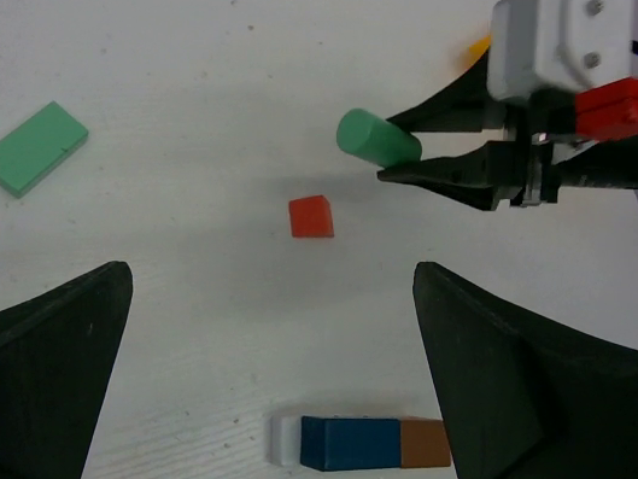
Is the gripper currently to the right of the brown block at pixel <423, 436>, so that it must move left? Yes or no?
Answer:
No
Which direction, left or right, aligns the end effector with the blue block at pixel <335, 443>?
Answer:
Right
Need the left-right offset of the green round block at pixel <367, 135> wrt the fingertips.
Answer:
Right: 53 mm
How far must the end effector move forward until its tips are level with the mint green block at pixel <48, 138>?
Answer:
149 mm
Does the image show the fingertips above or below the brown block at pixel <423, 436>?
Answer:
Above
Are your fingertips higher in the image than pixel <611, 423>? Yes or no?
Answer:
Yes
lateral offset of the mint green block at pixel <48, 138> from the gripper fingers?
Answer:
Left: 142 mm
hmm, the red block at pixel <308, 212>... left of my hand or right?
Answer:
Right
